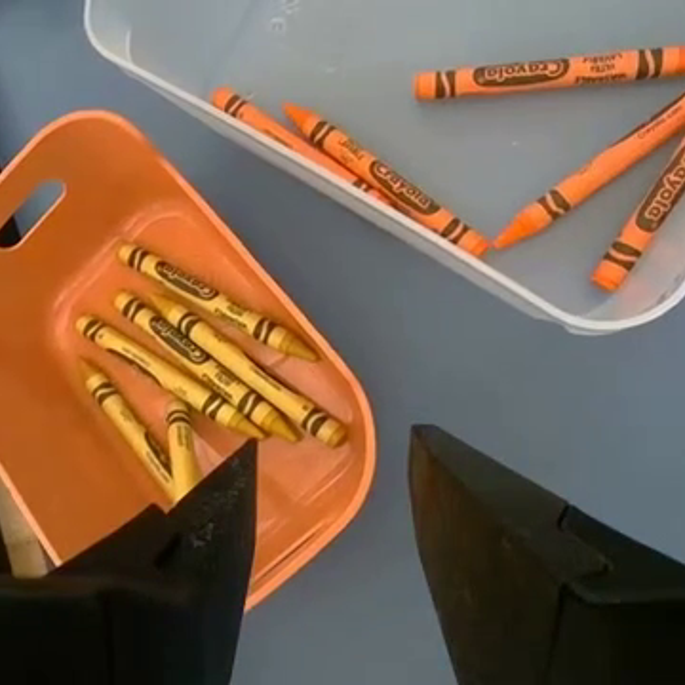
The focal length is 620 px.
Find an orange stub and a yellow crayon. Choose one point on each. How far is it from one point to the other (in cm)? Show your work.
Orange stub: at (337, 143), depth ≈ 22.0 cm
Yellow crayon: at (137, 257), depth ≈ 23.7 cm
Offset across the image ≈ 8.4 cm
Depth offset = 23.7 - 22.0 = 1.7 cm
Total distance = √(offset across the image² + depth offset²) = √(8.4² + 1.7²) = 8.6 cm
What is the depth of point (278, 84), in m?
0.237
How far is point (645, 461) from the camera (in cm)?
18.7
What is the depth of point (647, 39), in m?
0.195
